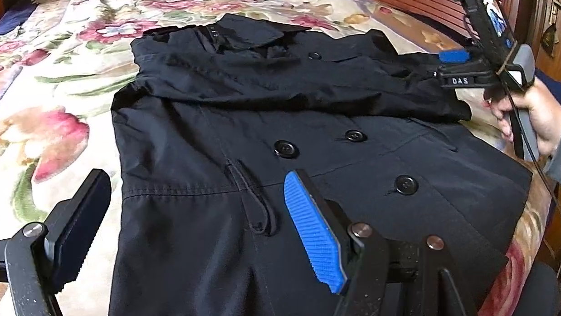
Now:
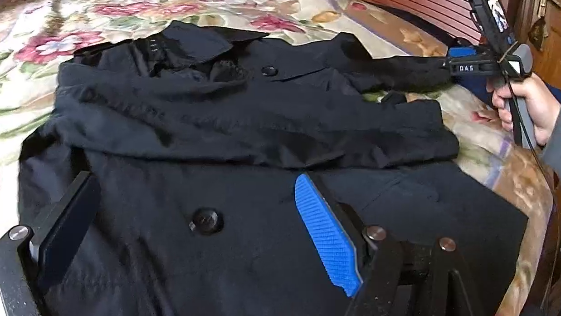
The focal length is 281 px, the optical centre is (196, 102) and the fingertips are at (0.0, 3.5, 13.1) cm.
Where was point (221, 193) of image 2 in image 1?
[293, 133]
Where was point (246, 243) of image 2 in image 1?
[317, 165]
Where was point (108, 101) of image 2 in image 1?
[191, 66]
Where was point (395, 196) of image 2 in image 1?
[420, 143]
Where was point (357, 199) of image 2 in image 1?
[393, 139]
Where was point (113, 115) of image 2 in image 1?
[197, 76]
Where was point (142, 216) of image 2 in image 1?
[235, 145]
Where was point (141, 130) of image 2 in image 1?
[221, 89]
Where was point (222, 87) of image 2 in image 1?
[282, 61]
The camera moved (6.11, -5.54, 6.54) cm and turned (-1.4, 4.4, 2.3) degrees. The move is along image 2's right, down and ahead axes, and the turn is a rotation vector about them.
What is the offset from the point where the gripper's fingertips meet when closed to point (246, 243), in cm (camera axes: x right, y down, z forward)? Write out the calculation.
In image 1: (317, 165)
Lens distortion: too large to triangulate
Depth ≈ 18.3 cm
Right of the camera ≈ 3.7 cm
Down from the camera ≈ 10.2 cm
From the fingertips = (right, down, depth) - fingertips = (3.7, 10.2, 18.3) - (0.0, 3.5, 13.1) = (3.7, 6.7, 5.2) cm
Between the fingers? no
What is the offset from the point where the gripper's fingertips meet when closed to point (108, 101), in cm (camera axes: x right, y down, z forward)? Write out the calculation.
In image 1: (191, 66)
Lens distortion: small
With the camera's turn undone = (191, 66) rotated by (1.4, -4.4, -2.3) degrees = (168, 59)
Disparity in x = 168 - 108 = 60 px
Pixels from centre = 168 - 196 = -28 px
Depth = (focal length · move right - pixels from centre · move ahead) / disparity = (281 · 6.11 - (-28) · 6.54) / 60 = (1716.91 - (-183.12)) / 60 = 1900.03 / 60 = 31.7 cm
Right of the camera ≈ -10.3 cm
Down from the camera ≈ -0.1 cm
From the fingertips = (right, down, depth) - fingertips = (-10.3, -0.1, 31.7) - (0.0, 3.5, 13.1) = (-10.3, -3.6, 18.6) cm
Between the fingers? no
